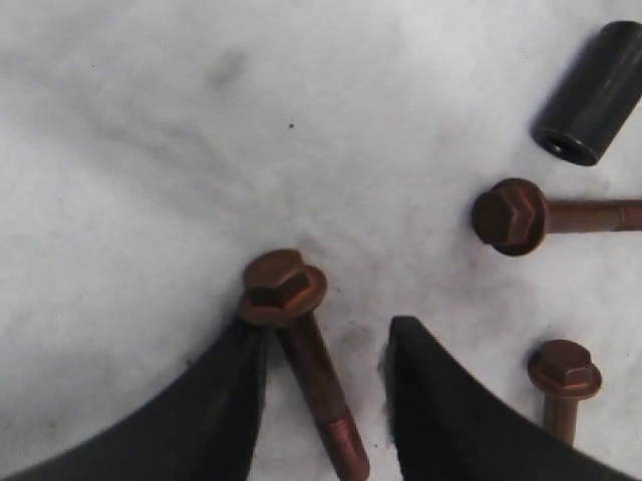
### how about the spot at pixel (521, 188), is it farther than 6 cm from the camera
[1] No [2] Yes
[2]

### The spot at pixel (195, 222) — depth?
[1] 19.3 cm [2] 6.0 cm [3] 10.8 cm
[3]

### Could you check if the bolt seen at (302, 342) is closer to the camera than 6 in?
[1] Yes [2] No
[1]

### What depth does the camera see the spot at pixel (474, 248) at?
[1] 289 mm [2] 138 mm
[2]

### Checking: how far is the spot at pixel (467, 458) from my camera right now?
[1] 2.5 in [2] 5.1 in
[1]

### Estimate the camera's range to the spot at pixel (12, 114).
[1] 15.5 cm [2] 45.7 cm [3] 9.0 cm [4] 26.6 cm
[3]

